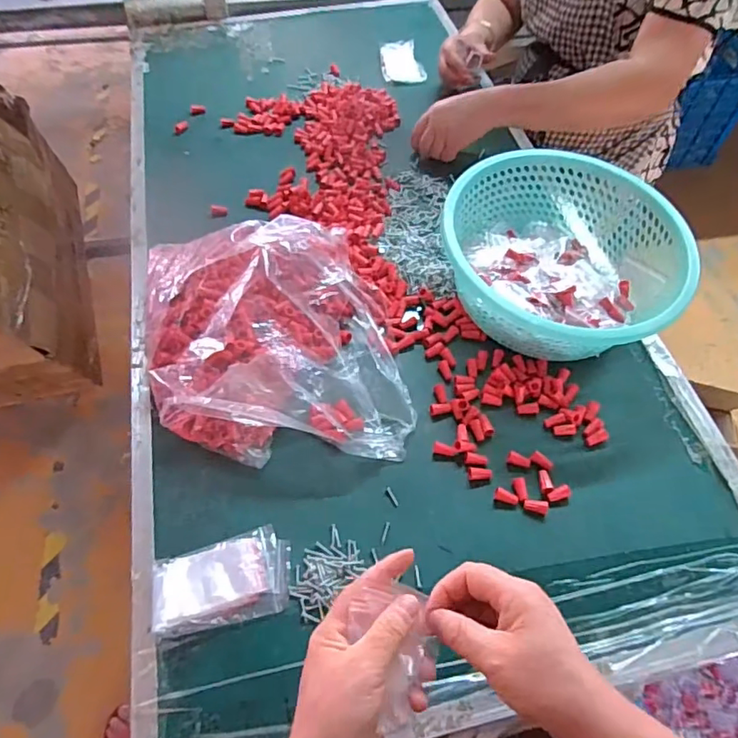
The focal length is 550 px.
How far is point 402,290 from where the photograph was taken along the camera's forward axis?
0.679m

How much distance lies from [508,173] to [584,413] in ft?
0.994

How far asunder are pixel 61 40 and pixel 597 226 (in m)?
2.564

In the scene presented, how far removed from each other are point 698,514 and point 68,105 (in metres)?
2.539

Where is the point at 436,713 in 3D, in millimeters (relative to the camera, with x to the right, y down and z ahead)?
(55, 279, 448)

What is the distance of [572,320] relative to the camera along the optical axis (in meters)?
0.615

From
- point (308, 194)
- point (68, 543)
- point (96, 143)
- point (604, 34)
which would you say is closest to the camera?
point (308, 194)

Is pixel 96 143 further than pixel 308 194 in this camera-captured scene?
Yes

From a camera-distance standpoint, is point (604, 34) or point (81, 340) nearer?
point (604, 34)

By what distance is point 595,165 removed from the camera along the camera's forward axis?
0.659m

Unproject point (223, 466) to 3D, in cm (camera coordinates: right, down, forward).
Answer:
(-14.9, 10.0, 56.8)

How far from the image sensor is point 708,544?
52.3cm

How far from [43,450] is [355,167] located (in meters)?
1.077

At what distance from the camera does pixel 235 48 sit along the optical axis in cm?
102.3

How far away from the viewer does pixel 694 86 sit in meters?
1.808

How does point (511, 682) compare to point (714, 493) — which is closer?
point (511, 682)

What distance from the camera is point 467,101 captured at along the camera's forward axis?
0.785 metres

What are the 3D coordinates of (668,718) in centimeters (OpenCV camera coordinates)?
(56.0, 65.3, 103.5)

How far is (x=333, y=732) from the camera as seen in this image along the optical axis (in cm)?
32.5

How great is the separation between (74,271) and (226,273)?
3.170 ft

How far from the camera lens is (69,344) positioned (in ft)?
4.354

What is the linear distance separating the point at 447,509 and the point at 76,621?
1.013 meters

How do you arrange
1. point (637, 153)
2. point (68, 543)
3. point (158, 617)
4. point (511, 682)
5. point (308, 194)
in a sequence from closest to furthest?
point (511, 682) → point (158, 617) → point (308, 194) → point (637, 153) → point (68, 543)
